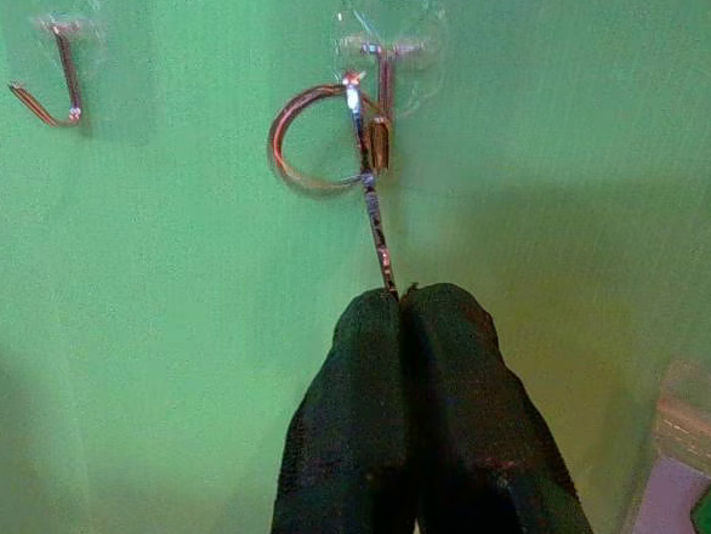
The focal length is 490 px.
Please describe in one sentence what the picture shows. Two dark gripper fingers pinch a thin metallic item with a ring attached, next to one of two metal hooks with clear backings on a green surface.
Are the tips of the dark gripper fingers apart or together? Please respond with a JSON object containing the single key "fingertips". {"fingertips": "together"}
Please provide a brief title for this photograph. Gripper holding a ringed metal item by a hook
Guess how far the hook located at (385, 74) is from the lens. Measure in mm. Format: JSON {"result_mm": 105}
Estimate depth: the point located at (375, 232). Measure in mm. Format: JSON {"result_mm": 118}
